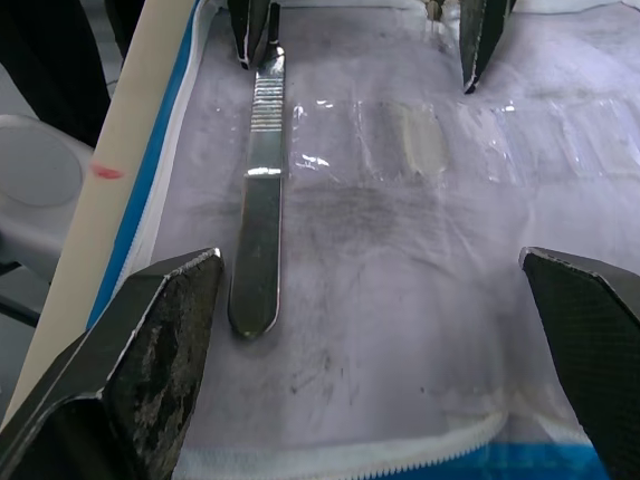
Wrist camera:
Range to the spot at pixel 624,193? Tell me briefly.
11.6 centimetres, roughly.
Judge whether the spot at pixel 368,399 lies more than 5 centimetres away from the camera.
yes
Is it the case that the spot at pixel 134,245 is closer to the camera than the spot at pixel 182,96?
yes
